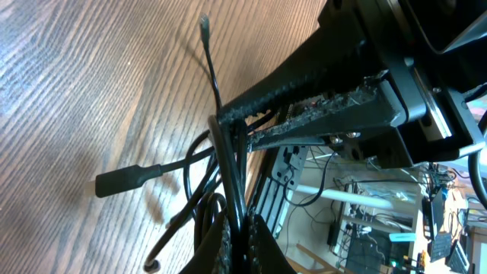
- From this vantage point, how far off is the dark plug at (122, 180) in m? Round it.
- 0.23m
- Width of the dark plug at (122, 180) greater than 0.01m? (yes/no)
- yes
